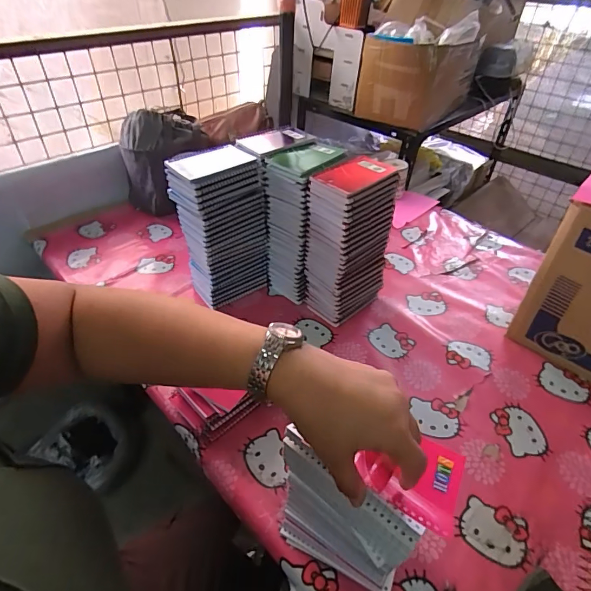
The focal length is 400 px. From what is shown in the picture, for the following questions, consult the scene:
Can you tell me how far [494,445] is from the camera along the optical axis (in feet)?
1.965

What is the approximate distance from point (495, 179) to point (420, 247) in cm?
106.5

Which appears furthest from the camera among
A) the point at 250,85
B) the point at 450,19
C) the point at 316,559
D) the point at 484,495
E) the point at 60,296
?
the point at 250,85

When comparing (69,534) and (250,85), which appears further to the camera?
(250,85)

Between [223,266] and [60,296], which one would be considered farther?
[223,266]

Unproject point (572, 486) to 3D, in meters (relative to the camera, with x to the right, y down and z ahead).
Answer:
(0.388, 0.267, 0.559)

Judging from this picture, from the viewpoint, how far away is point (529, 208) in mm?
1779

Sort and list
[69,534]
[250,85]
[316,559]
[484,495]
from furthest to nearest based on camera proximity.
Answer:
[250,85], [484,495], [316,559], [69,534]

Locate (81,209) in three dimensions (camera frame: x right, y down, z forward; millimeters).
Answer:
(-557, -223, 1041)

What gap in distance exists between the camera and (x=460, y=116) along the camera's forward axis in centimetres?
127.3

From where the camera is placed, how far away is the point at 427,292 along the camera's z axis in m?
0.864

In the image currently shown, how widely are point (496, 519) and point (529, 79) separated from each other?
1673 mm

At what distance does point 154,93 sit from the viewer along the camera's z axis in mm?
1077

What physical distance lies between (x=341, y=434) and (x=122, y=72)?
1.054 metres

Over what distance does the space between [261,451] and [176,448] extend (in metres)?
0.755

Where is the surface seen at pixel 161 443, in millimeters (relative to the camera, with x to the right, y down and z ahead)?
(-419, 461, 1244)

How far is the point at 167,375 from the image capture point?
33.4 cm

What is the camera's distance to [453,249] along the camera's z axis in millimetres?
997

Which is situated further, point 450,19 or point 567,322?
point 450,19

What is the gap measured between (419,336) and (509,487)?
0.288 metres

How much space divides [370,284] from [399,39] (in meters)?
0.689

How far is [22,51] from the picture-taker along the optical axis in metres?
0.812

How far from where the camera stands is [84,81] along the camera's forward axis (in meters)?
0.931
